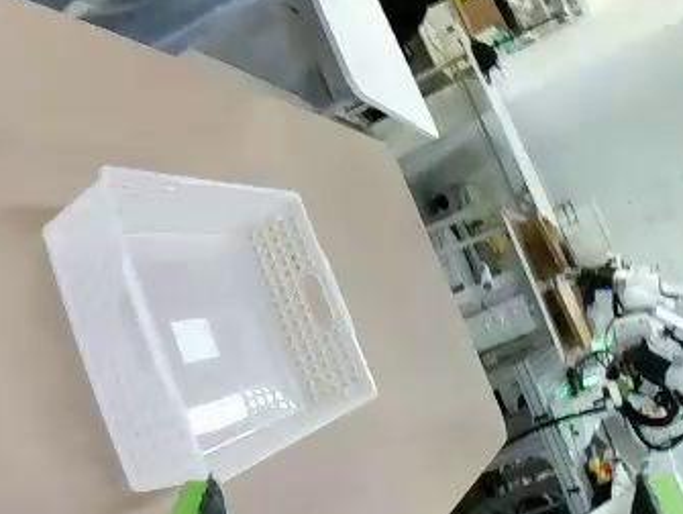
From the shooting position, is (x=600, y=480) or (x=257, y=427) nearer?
(x=257, y=427)

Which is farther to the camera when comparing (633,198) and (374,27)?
(633,198)

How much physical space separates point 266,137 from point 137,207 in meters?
0.34

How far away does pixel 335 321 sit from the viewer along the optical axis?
0.69 m

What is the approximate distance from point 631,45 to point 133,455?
4.53m

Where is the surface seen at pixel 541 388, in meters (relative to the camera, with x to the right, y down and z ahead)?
(0.830, 0.552, 2.982)

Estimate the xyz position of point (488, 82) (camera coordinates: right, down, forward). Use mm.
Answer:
(844, -1021, 4175)

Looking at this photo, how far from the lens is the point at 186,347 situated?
576mm

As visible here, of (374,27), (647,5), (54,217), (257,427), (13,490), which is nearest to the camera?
(13,490)

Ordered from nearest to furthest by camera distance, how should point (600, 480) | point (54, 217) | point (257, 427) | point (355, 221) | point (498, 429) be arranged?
1. point (54, 217)
2. point (257, 427)
3. point (355, 221)
4. point (498, 429)
5. point (600, 480)

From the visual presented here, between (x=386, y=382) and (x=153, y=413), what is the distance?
478 millimetres

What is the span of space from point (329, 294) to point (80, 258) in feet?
0.93

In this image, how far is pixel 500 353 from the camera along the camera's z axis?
3.56 meters

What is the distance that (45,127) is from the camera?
0.52 metres

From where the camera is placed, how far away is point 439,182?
461.1cm

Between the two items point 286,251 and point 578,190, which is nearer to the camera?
point 286,251

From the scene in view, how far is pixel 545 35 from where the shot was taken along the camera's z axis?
4.45 meters

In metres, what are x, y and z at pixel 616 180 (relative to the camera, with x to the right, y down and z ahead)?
(1.781, -0.503, 4.564)

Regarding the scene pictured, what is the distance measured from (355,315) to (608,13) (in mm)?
4094

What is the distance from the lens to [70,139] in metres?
0.54

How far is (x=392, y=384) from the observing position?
2.948ft

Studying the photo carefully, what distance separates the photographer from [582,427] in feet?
9.43

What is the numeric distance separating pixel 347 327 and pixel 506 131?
362.5 centimetres
